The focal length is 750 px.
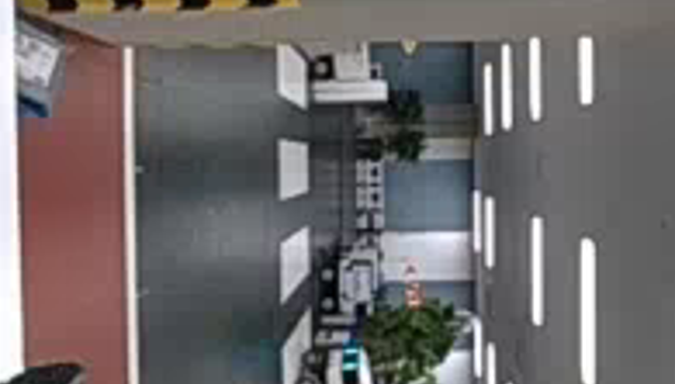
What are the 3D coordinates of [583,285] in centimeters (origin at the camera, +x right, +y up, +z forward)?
(213.0, -80.9, 639.1)

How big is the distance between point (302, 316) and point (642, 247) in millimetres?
4072

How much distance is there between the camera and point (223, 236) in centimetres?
468.2

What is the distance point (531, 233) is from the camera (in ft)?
29.073

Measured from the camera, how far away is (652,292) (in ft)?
15.540

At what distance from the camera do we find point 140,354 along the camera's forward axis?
10.588 feet

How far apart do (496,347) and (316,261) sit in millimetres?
2835

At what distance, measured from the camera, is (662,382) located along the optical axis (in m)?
4.577

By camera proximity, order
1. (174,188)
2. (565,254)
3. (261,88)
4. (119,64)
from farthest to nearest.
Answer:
(565,254) → (261,88) → (174,188) → (119,64)

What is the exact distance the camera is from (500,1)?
2133mm

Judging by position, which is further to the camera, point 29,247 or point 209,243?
point 209,243

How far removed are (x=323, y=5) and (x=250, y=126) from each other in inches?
134.75

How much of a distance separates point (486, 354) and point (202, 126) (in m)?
7.692

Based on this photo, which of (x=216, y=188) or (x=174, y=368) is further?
(x=216, y=188)

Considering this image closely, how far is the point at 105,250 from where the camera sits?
2.839 meters

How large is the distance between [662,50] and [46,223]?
370.0 cm

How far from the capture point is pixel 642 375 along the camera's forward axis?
16.342 feet

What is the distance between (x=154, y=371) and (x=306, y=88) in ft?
18.244

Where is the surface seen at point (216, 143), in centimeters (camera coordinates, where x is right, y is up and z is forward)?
(-71.1, 29.0, 450.1)

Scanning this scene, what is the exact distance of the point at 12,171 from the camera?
548 mm

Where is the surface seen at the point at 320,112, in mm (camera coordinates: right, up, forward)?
(-208, 1022, 9626)

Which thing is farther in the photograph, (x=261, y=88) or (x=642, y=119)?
(x=261, y=88)

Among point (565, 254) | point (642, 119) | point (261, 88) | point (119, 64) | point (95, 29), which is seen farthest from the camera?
point (565, 254)
